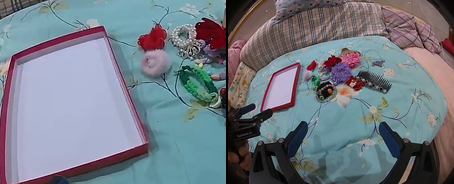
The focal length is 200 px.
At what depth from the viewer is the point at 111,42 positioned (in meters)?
0.419

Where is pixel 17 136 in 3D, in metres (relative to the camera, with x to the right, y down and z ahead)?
(-0.161, 0.066, 0.304)

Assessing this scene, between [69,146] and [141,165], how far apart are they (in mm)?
107

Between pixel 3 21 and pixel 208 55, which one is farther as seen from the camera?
pixel 3 21

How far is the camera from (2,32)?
0.481 meters

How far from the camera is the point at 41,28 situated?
459 millimetres

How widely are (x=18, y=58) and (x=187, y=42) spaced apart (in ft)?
1.146

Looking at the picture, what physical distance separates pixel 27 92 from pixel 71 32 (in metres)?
0.167

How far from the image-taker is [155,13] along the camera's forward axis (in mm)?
428

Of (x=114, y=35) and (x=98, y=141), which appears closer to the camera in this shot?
(x=98, y=141)

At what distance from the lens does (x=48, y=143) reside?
286 mm

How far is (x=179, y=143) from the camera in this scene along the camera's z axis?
0.761 ft

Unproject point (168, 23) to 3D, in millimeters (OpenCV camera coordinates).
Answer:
(110, -145, 398)

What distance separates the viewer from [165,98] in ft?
0.955

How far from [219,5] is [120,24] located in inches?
9.45

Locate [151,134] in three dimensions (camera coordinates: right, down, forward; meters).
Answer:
(0.049, 0.055, 0.258)

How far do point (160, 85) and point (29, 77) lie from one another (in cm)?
25.8

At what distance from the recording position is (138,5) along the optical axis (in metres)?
0.457

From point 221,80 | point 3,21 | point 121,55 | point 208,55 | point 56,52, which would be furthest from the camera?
point 3,21

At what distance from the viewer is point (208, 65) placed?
31.0cm

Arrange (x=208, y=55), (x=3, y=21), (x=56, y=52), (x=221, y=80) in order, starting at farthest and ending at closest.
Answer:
1. (x=3, y=21)
2. (x=56, y=52)
3. (x=208, y=55)
4. (x=221, y=80)

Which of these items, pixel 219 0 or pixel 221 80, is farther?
pixel 219 0

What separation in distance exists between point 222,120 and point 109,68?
0.213 meters
